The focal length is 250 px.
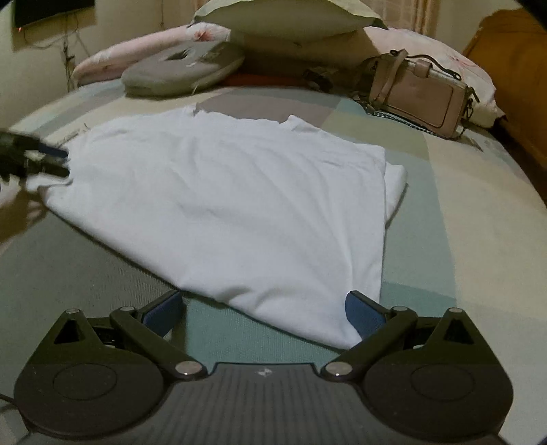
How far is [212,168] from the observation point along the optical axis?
0.262 meters

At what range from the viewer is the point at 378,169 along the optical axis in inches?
10.63

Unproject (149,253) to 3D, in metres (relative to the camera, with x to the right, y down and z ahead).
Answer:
(-0.083, 0.013, 0.171)

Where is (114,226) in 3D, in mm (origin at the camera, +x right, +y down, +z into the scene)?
(-128, -7, 193)

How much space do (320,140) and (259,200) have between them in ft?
0.492

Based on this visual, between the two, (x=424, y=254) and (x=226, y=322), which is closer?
(x=226, y=322)

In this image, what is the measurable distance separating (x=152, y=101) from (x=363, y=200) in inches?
20.69

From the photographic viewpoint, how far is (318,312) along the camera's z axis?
0.473 feet

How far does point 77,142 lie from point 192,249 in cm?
39.6

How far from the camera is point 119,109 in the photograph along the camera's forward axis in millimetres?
479

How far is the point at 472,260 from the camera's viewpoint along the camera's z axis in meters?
0.172

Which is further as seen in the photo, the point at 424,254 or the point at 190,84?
the point at 190,84

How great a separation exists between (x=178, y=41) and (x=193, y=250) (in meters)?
0.836

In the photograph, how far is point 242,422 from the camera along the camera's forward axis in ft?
0.128

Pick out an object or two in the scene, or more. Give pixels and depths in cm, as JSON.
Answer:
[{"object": "pink handbag", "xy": [420, 92], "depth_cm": 37.1}]

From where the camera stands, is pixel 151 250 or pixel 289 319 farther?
pixel 151 250

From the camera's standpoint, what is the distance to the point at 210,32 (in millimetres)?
593

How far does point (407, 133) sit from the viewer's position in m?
0.361
